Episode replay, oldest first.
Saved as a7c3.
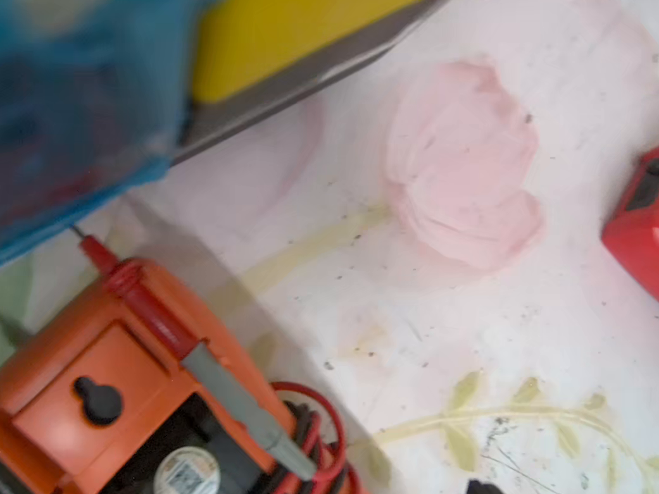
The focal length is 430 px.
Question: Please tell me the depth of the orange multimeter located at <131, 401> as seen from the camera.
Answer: Maybe 131mm.

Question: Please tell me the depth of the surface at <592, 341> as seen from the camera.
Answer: 272mm, roughly.

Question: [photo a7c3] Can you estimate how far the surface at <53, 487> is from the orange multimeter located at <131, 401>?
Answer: That's roughly 30mm.

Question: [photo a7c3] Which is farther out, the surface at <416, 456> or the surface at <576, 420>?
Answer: The surface at <576, 420>.

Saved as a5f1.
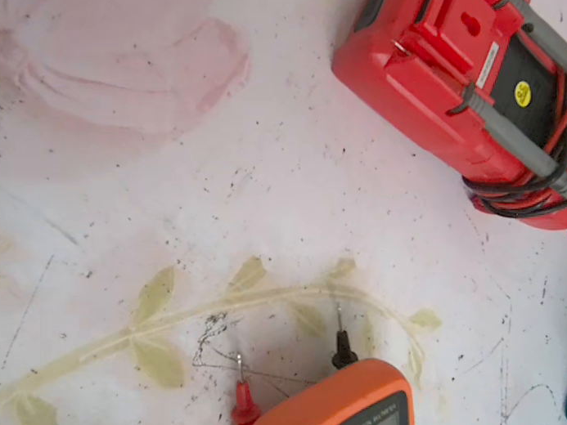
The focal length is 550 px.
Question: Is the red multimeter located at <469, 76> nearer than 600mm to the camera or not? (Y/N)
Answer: Y

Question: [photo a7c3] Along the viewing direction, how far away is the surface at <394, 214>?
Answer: I'd say 221mm.

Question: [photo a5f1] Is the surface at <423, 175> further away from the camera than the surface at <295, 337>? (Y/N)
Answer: Y

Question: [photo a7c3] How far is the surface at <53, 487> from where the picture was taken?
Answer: It's 119mm away.

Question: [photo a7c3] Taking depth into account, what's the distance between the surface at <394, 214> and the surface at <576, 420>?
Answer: Somewhere around 170mm.

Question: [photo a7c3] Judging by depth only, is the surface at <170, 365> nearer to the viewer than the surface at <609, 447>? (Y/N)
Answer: Y

